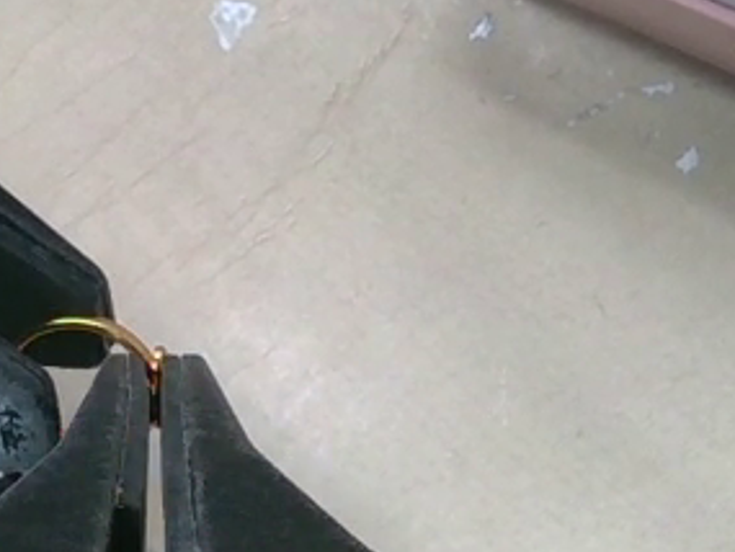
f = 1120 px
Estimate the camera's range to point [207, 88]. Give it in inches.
About 15.0 inches
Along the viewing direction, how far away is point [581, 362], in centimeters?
About 34.2 centimeters
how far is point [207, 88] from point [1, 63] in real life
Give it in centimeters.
About 9.0 centimeters
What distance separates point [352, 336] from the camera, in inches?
About 14.3 inches
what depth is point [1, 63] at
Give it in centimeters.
About 40.9 centimeters
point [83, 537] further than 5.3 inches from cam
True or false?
False
